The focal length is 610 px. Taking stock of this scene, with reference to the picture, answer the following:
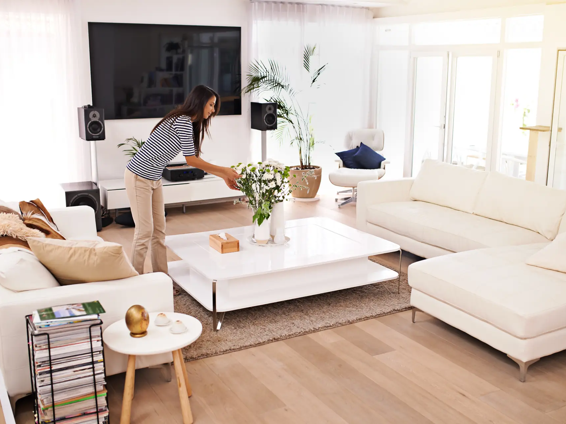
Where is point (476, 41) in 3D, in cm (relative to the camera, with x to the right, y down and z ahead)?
(217, -192, 686)

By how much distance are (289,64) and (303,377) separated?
208 inches

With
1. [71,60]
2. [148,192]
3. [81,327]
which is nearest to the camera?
[81,327]

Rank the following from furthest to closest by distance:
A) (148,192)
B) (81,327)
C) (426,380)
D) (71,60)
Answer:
(71,60)
(148,192)
(426,380)
(81,327)

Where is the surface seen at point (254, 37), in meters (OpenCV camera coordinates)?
(-0.34, -2.11, 7.44)

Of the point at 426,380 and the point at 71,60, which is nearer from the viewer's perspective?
the point at 426,380

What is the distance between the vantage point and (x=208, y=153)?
24.6 feet

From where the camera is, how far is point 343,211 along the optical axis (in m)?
6.96

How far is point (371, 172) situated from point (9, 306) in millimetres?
4954

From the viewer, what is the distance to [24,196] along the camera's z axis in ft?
21.5

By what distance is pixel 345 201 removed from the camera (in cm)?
727

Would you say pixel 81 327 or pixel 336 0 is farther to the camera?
pixel 336 0

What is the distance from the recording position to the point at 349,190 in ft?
26.3

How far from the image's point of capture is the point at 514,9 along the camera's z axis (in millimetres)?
6265

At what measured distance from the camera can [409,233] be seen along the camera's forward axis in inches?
195

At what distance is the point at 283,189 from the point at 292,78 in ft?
12.5

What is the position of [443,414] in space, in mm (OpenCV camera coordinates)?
(756, 951, 2866)

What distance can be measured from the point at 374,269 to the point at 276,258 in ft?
2.66

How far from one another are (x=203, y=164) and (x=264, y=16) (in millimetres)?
3821

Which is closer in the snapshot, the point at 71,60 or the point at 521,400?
the point at 521,400

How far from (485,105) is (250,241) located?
3.77m

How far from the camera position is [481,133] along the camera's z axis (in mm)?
6947

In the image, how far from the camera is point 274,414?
288 cm
